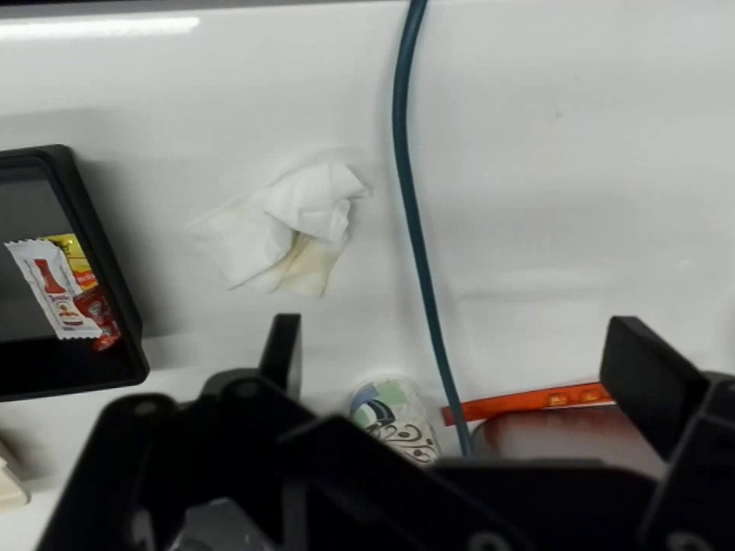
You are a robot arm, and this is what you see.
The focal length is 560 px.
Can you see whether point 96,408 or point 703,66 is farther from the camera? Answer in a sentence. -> Comparing how far point 96,408 and point 703,66 are from the camera, the farther is point 96,408.
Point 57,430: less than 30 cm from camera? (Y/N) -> N
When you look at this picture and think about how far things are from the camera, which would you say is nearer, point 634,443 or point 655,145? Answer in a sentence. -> Looking at point 634,443 and point 655,145, what sits nearer the lens is point 655,145.
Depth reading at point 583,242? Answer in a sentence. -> From where the picture was taken, point 583,242 is about 40.8 cm away.
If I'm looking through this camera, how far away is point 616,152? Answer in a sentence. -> In camera coordinates, point 616,152 has a depth of 37.0 cm.
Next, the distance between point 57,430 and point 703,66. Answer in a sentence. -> The segment joining point 57,430 and point 703,66 has a length of 55.0 cm.
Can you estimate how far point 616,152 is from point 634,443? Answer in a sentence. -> Measured in 3D, the distance from point 634,443 to point 616,152 is 24.3 cm.
